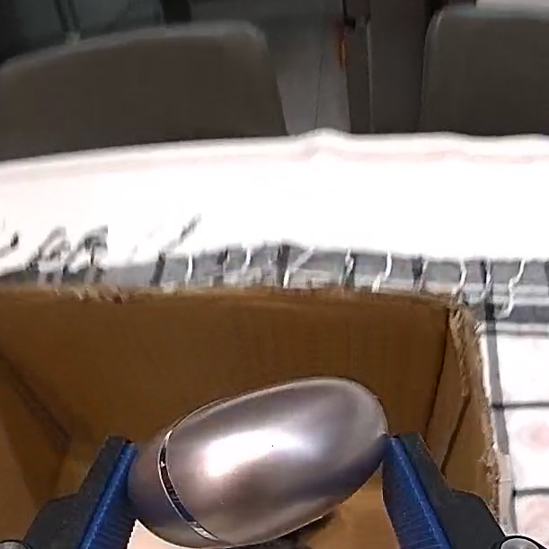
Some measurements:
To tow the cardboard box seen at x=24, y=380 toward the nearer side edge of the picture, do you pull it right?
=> No
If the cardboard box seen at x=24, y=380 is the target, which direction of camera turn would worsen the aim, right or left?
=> Right
